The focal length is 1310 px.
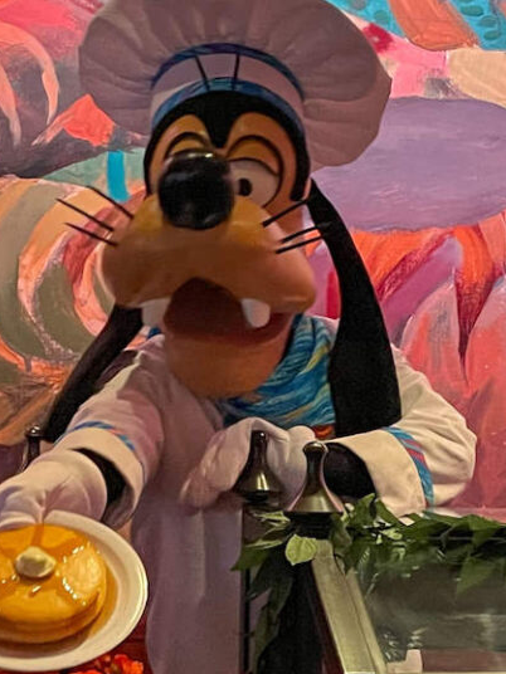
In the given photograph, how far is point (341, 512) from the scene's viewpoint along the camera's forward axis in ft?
3.86

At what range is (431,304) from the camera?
2802mm

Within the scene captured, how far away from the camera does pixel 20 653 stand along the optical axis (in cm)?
111

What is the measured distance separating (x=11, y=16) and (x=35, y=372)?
0.75 m

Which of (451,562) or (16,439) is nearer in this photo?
(451,562)

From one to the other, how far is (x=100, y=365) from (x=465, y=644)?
0.69 meters

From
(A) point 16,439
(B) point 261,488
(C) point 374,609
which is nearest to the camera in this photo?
(C) point 374,609

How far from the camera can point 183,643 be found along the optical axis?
4.63ft

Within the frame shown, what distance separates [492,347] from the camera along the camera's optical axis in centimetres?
282

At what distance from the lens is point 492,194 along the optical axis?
2.86 m

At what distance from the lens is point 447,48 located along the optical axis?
113 inches

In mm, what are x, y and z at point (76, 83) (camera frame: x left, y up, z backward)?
(369, 529, -2749)

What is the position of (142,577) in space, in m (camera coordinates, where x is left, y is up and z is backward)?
(0.10, -0.22, -1.20)

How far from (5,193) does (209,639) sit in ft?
5.00

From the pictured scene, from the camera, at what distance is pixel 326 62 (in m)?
1.53

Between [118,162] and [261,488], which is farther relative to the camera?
[118,162]

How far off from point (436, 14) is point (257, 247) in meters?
1.67

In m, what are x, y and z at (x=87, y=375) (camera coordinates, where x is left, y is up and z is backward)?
(0.20, -0.05, -1.60)

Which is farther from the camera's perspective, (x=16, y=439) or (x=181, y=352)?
(x=16, y=439)

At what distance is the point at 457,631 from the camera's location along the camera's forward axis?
1065mm

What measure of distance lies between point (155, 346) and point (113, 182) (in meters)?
1.28

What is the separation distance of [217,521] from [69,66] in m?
1.56

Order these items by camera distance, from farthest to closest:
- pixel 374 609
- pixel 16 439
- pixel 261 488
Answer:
pixel 16 439
pixel 261 488
pixel 374 609
